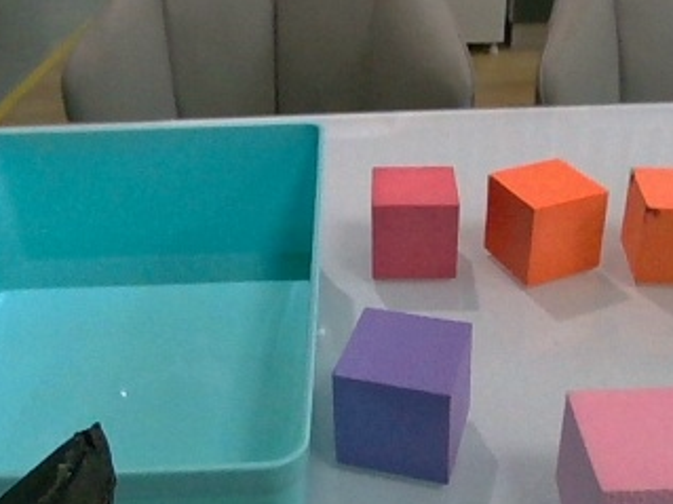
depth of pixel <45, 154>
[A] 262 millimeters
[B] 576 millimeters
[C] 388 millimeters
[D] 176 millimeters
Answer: B
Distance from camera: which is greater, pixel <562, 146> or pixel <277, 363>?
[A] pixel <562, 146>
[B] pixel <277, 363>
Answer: A
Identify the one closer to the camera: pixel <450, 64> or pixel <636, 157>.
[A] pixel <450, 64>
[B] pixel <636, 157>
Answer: B
